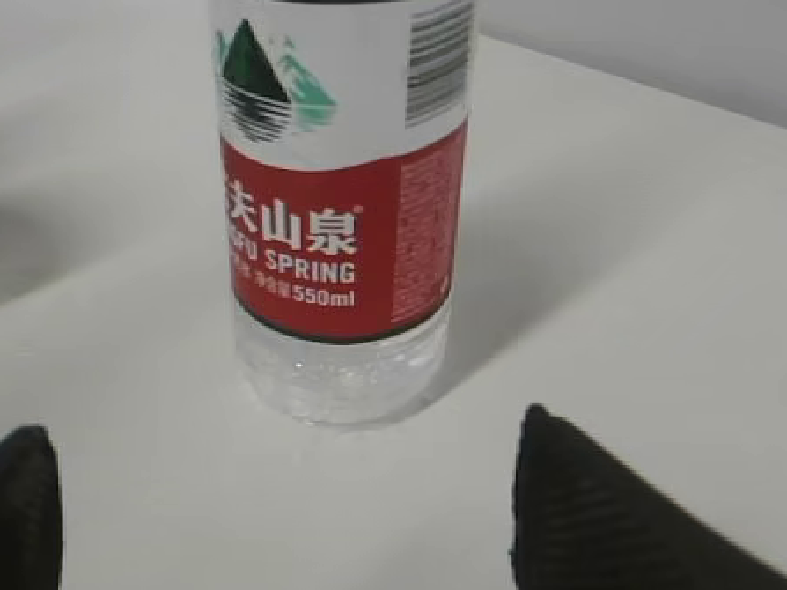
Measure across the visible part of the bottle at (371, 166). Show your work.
Physical span ≈ 6.0 cm
Opposite edges: (222, 166), (462, 166)
Span in pixels = 462 - 222 = 240 px
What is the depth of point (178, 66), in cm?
47.3
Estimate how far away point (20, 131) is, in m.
0.413
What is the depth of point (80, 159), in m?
0.388
